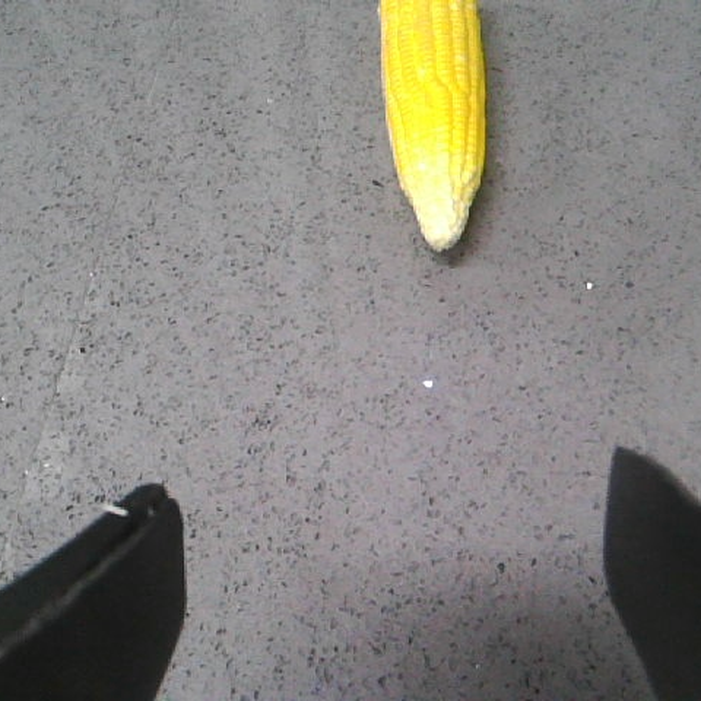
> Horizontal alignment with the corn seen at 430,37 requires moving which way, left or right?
Going by the photo, right.
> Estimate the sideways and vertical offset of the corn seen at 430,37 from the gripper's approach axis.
Move 16 mm to the right and 82 mm up.
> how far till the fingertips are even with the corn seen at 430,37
I'd say 267 mm.
